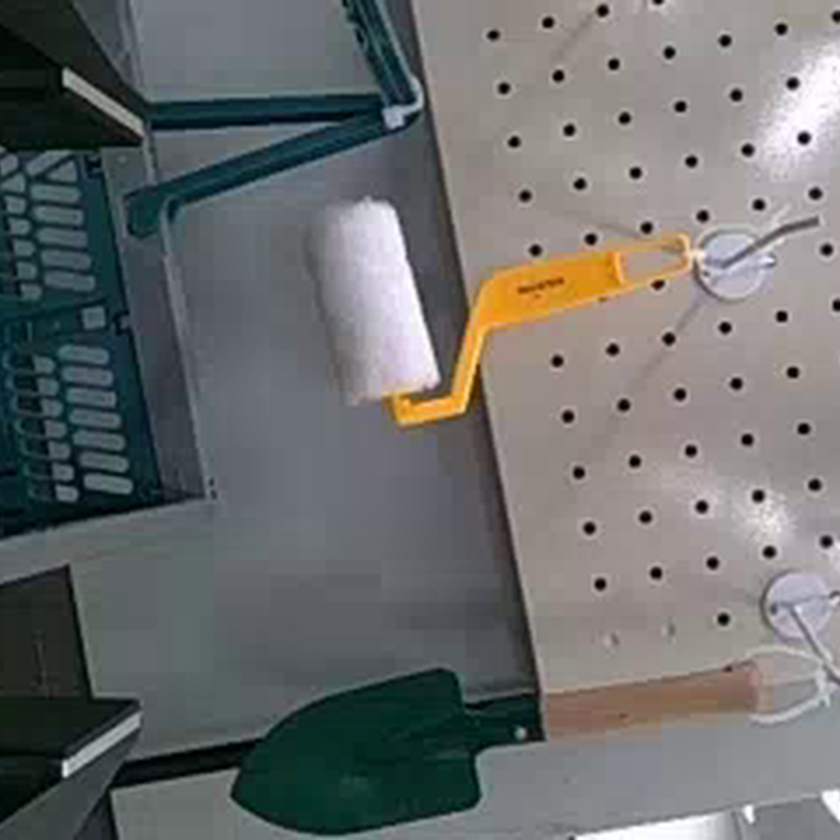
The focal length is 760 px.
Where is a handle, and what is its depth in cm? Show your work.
Location: (715, 691)
Edges: (542, 717), (761, 685)
Apparent size = sqrt((761 - 542)**2 + (717 - 685)**2) = 221 px
True size ~ 8.7 cm
Distance = focal length * true size / apparent size = 760 * 8.7 / 221 = 29.9 cm
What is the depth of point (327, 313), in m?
0.314
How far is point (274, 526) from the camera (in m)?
0.429
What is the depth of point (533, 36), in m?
0.392
